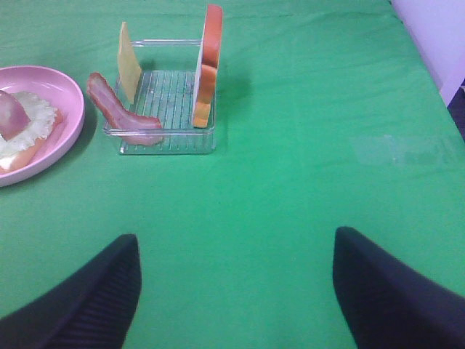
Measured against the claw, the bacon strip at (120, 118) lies left.
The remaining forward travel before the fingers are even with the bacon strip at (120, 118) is 34 cm.
